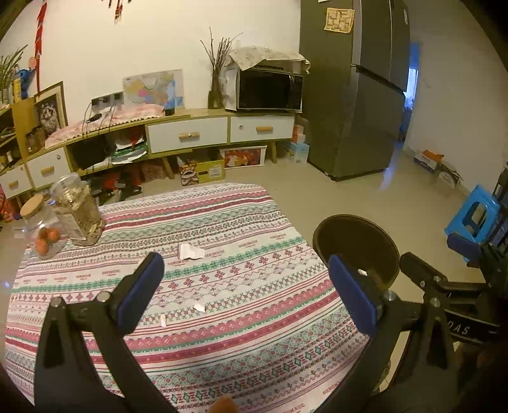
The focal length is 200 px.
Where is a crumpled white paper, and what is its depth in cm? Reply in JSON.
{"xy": [190, 251], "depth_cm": 34.9}
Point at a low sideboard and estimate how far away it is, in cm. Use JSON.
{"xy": [190, 136], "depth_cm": 104.2}
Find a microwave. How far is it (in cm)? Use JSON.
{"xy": [270, 91], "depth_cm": 101.9}
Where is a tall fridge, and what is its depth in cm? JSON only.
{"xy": [356, 91], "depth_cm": 88.8}
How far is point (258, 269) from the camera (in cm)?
33.1
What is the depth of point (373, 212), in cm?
99.5
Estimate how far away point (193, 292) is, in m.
0.285
